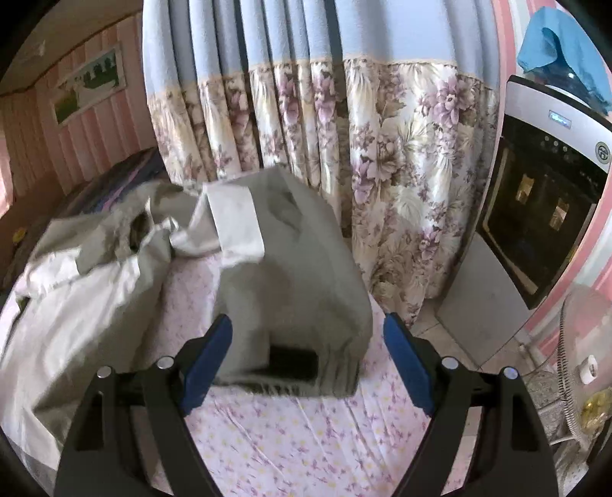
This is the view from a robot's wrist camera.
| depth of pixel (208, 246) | 28.1 cm |
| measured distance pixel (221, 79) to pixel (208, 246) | 35.2 cm |
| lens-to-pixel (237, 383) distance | 15.7 cm |
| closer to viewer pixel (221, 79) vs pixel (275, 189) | pixel (275, 189) |
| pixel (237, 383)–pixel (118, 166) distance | 312.0 cm |
